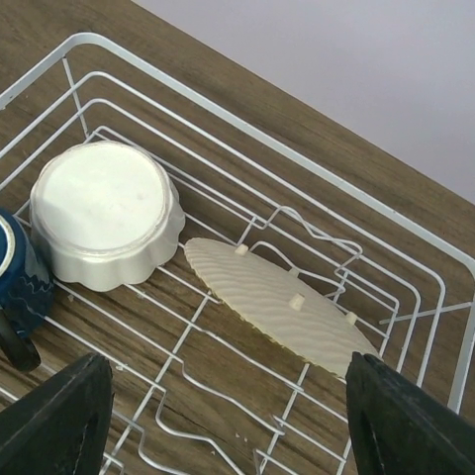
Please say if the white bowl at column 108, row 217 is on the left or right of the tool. Going by the photo, left.
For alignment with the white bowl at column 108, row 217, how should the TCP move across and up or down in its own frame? It's 10.1 centimetres to the left and 4.9 centimetres down.
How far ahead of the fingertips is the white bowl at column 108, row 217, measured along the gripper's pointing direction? Around 22.6 centimetres to go.
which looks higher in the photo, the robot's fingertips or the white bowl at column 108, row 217 The white bowl at column 108, row 217 is higher in the photo.
